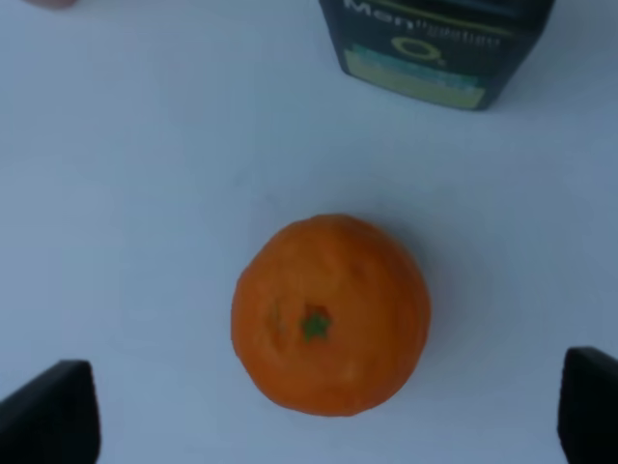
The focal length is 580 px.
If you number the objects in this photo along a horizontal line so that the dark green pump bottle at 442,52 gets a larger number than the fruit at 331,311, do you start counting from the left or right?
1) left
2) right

1

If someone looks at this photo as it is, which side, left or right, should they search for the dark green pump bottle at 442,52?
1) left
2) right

2

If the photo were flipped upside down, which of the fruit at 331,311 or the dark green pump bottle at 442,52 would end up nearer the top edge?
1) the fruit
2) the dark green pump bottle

1

